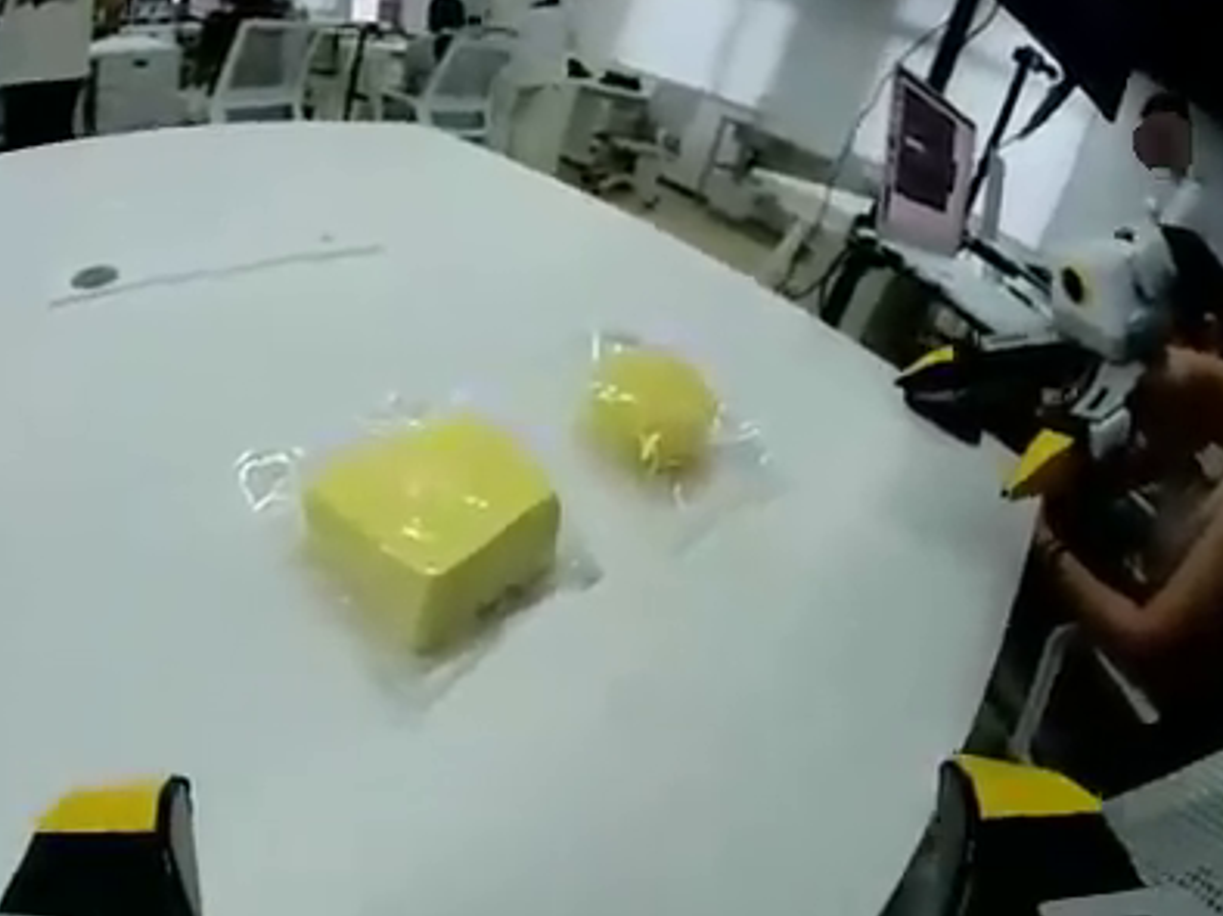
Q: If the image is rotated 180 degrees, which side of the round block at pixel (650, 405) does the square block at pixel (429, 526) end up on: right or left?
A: right
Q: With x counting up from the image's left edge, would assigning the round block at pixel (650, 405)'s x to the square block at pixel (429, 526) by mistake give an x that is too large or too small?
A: too large
